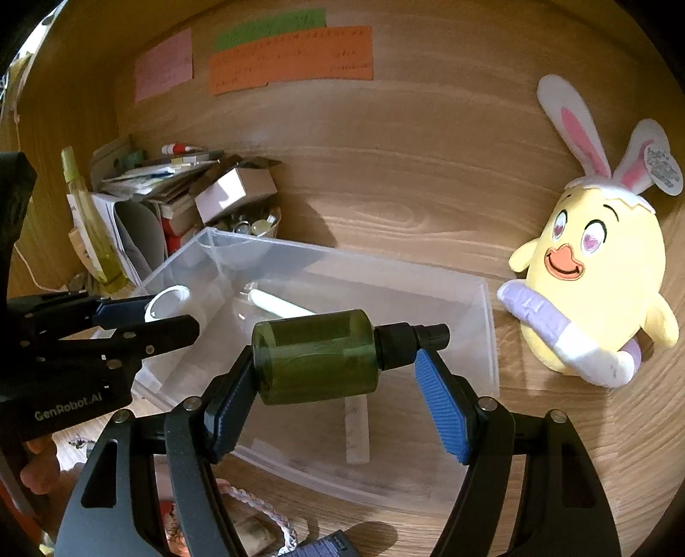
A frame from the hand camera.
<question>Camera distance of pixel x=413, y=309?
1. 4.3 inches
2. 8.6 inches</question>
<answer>2</answer>
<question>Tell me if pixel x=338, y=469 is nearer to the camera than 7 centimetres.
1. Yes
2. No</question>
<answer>2</answer>
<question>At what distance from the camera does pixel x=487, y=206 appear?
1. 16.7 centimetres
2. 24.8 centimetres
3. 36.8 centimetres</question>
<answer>2</answer>
